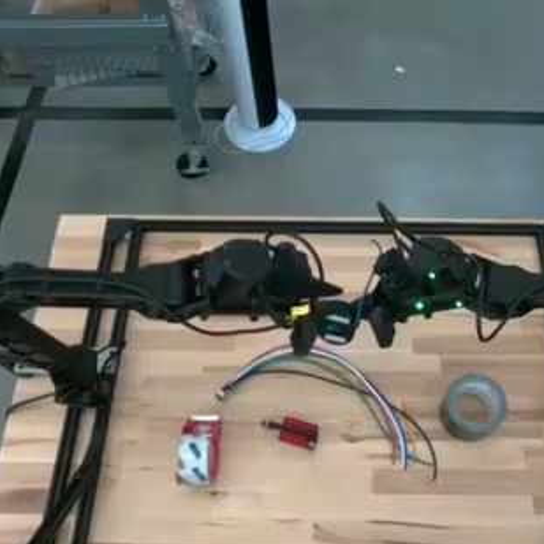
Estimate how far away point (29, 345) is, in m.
0.792
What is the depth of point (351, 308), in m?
0.926
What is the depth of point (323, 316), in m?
0.839
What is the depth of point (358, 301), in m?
0.927
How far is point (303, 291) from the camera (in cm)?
85.4
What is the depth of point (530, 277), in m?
0.783
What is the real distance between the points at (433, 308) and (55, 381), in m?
0.614
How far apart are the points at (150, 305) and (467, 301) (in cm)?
43.4
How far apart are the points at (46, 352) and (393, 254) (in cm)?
54.0
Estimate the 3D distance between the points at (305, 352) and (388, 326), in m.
0.132
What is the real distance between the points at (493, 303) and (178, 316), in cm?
43.5
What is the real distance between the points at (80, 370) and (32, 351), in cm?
10.9
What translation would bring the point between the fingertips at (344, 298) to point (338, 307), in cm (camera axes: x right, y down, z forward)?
-0.8, 1.4, -2.4
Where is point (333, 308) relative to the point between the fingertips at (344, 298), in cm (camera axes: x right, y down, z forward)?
-1.6, 1.7, -2.8
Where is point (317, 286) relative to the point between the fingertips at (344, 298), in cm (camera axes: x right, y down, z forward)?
-4.0, -1.8, -1.5
